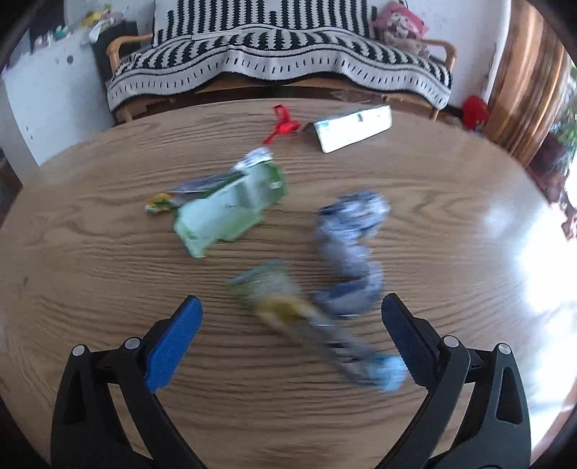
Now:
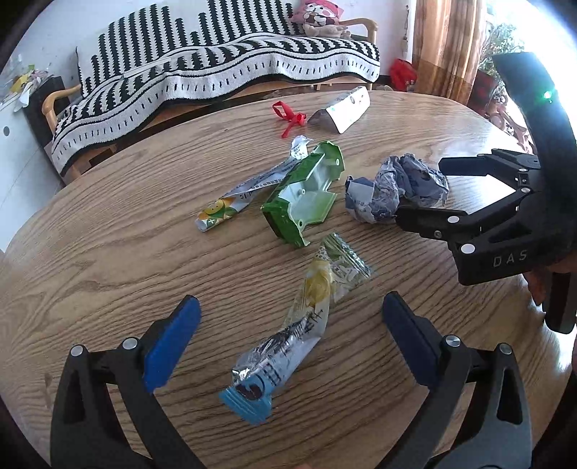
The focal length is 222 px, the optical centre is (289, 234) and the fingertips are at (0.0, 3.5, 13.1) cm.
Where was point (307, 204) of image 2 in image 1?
[230, 219]
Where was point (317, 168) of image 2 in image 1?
[250, 187]
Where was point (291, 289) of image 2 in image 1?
[173, 288]
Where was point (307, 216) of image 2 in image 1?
[221, 231]
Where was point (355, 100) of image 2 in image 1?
[364, 119]
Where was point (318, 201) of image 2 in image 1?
[238, 220]
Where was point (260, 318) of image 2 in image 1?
[145, 298]
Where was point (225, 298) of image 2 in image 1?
[134, 272]
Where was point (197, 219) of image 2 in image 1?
[145, 204]
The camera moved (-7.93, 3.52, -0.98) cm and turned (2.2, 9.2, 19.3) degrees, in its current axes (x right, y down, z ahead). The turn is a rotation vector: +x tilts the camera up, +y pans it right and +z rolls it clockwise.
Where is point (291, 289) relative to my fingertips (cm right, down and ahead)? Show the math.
Match in image 1: (173, 288)
Lens distortion: too large to triangulate
Depth by eye: about 12.3 cm
Right of the camera = (x - centre x) * depth / focal length = (291 - 289) * 12.3 / 222 = 0.1 cm
Down from the camera = (y - centre y) * depth / focal length = (289 - 234) * 12.3 / 222 = 3.0 cm
Offset = (right, down, depth) - fingertips = (0.1, 3.0, 12.3) - (0.0, 3.5, 13.1) = (0.1, -0.5, -0.8) cm
Between the fingers? yes
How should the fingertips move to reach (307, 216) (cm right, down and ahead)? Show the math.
Match in image 1: (221, 231)
Lens distortion: small
With the camera's turn undone = (221, 231) rotated by (-2.2, -9.2, -19.3) degrees = (185, 270)
Shift in x = 185 - 307 = -122 px
Pixels from centre = 185 - 289 = -104 px
Depth = (focal length * move right - pixels from centre * move ahead) / shift = (222 * (-7.93) - (-104) * (-0.98)) / (-122) = (-1760.46 - 101.92) / (-122) = -1862.38 / (-122) = 15.3 cm
Right of the camera = (x - centre x) * depth / focal length = (307 - 289) * 15.3 / 222 = 1.2 cm
Down from the camera = (y - centre y) * depth / focal length = (216 - 234) * 15.3 / 222 = -1.2 cm
Offset = (right, down, depth) - fingertips = (1.2, -1.2, 15.3) - (0.0, 3.5, 13.1) = (1.2, -4.7, 2.2) cm
Between the fingers? no
